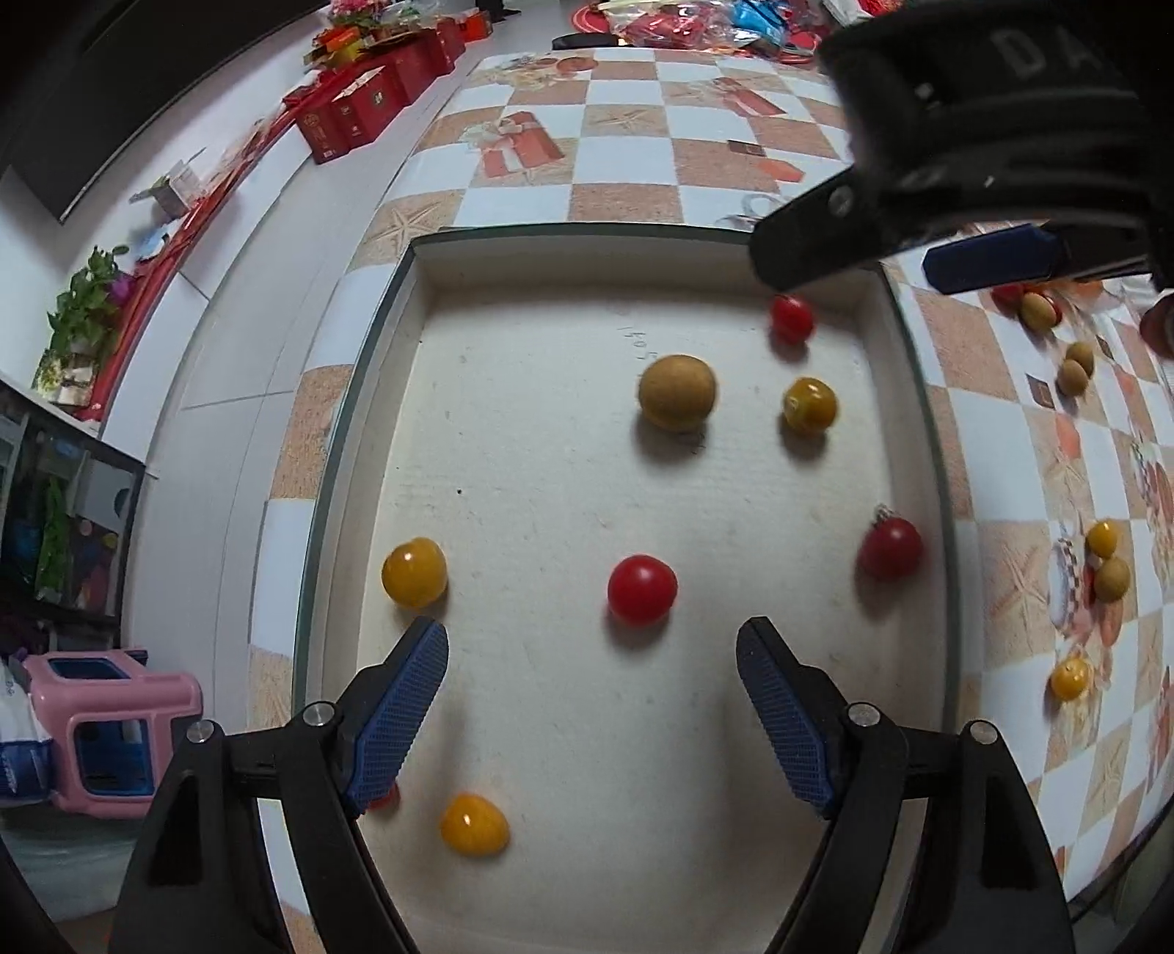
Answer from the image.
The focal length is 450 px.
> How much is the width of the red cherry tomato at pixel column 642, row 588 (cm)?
About 2.0 cm across.
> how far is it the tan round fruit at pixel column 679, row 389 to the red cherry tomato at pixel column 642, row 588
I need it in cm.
Somewhere around 6.3 cm.
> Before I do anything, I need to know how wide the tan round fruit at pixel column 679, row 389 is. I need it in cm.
Just about 2.6 cm.
